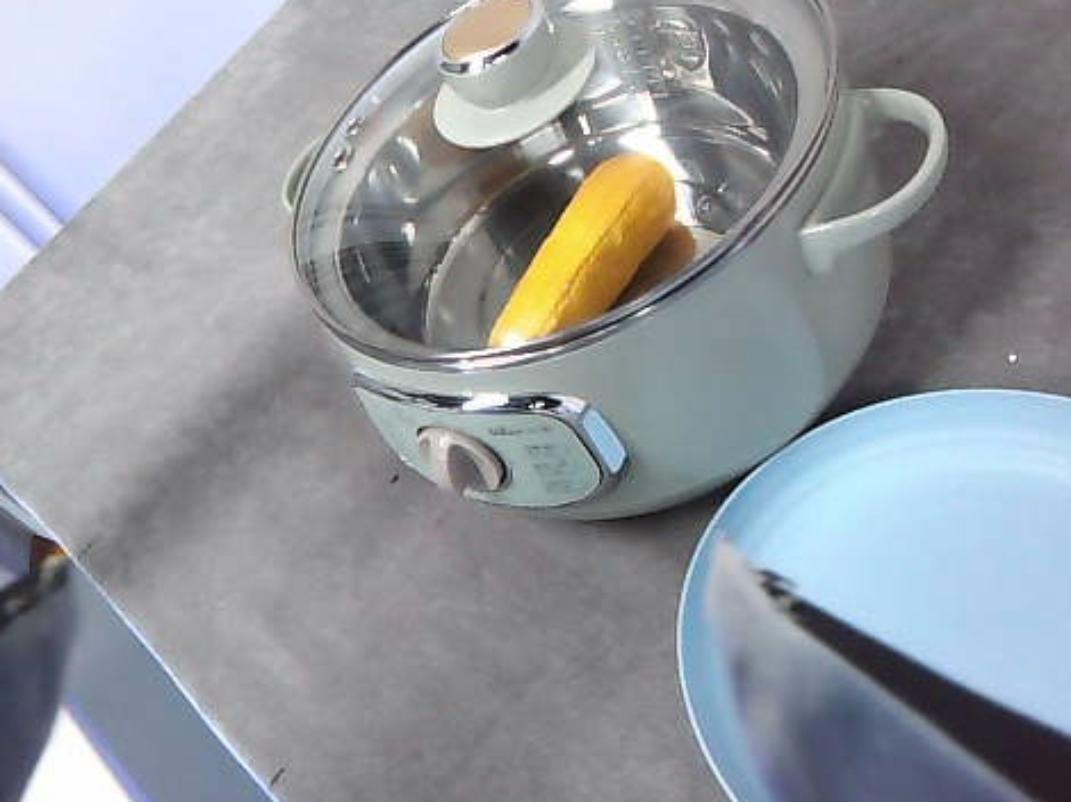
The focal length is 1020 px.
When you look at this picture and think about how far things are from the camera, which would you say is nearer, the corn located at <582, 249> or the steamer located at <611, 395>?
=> The steamer.
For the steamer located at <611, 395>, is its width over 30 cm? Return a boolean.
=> False
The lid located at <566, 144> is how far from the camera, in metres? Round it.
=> 0.52 m.
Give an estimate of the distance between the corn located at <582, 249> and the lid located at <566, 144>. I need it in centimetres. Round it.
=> 9 cm.
